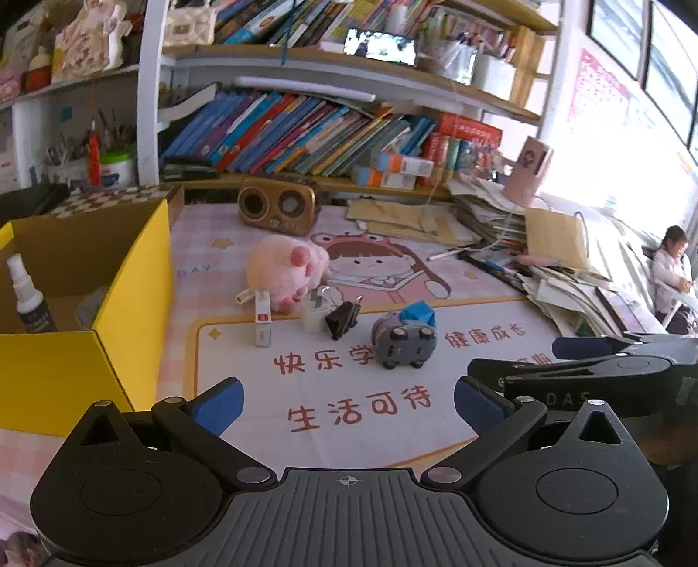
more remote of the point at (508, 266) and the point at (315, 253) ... point at (508, 266)
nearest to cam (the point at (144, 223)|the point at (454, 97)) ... point at (144, 223)
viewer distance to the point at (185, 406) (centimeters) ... 9.1
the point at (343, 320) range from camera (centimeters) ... 33.8
